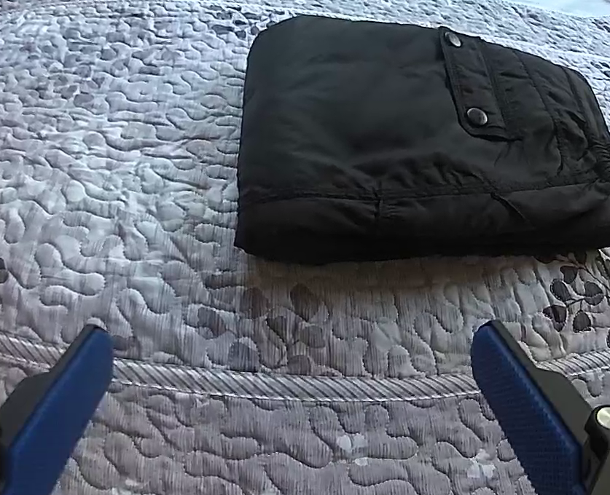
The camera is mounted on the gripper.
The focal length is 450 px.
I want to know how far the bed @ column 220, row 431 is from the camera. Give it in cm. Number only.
25.6
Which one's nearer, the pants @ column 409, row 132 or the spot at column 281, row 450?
spot at column 281, row 450
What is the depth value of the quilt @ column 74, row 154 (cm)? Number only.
35.2
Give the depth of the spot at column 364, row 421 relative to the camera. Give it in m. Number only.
0.271
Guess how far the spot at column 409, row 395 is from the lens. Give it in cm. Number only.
28.4
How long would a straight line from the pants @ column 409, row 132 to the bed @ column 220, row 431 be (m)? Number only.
0.238
